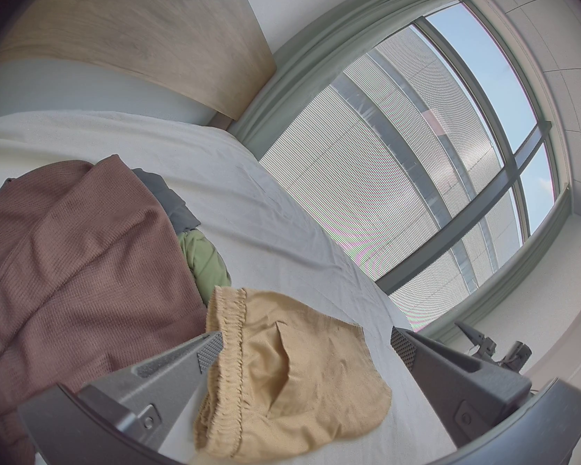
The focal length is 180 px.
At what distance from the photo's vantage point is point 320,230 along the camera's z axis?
1.03m

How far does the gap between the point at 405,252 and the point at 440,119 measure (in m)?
1.04

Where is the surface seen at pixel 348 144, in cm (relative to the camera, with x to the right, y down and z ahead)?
(35.7, -56.0, 104.4)

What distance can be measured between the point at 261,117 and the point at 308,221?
646 millimetres

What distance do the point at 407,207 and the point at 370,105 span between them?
2.432ft

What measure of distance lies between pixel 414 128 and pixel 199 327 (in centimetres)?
146.4

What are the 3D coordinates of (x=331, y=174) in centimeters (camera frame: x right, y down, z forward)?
(25.8, -37.6, 111.8)

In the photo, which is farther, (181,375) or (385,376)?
(385,376)

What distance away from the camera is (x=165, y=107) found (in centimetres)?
49.3

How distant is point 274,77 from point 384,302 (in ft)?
4.89

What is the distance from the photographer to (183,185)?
13.77 inches

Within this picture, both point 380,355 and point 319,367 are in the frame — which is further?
point 380,355

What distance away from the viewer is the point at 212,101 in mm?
666

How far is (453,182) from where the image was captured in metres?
1.03

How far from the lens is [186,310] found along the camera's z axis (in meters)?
0.16

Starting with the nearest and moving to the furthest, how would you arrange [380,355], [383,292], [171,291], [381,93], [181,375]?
1. [181,375]
2. [171,291]
3. [380,355]
4. [381,93]
5. [383,292]

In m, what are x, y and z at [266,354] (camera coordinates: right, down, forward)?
(-0.026, 0.127, 0.166)

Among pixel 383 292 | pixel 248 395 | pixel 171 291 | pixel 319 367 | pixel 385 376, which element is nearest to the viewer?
pixel 248 395

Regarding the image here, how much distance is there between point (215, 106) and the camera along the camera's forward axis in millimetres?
702

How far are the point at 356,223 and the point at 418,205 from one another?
499 mm

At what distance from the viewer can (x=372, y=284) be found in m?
1.09

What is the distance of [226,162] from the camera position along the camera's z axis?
0.62 m
